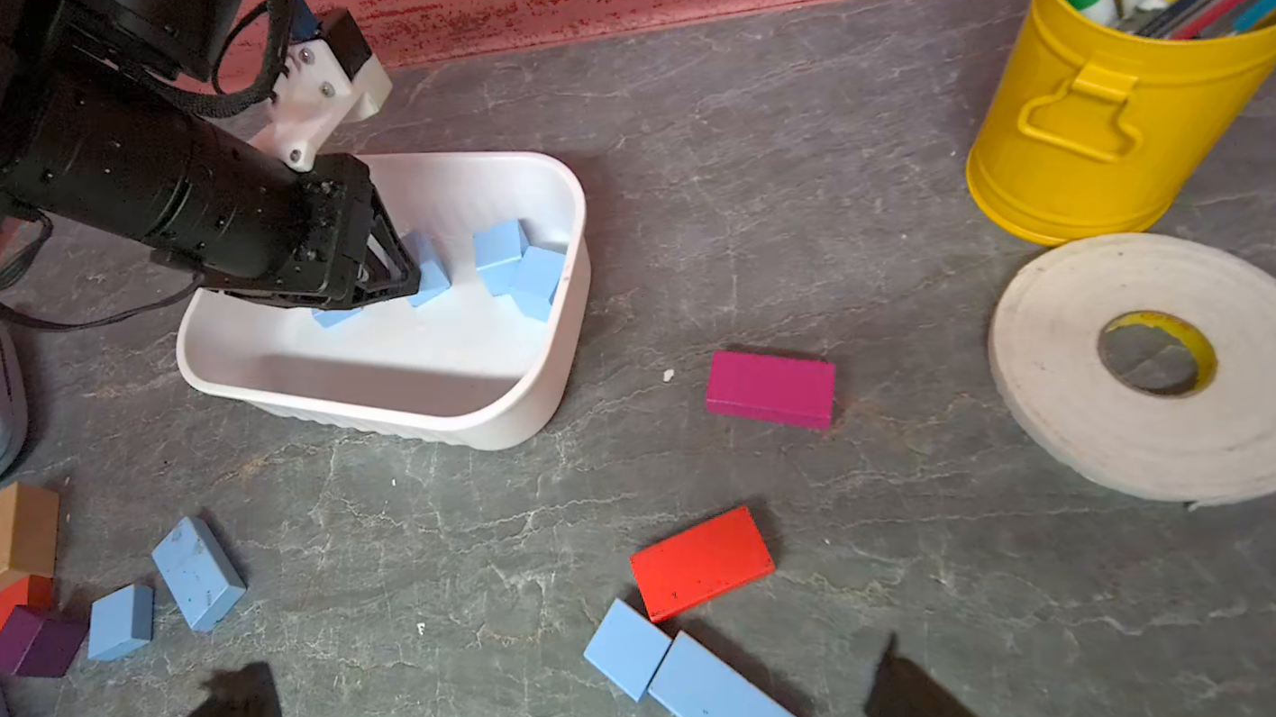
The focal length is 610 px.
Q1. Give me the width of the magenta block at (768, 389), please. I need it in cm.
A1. 3.3

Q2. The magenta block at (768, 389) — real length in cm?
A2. 6.1

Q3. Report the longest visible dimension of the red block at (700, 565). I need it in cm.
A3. 6.0

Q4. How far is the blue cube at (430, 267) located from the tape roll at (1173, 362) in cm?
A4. 38.6

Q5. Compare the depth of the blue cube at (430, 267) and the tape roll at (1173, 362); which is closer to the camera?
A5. tape roll

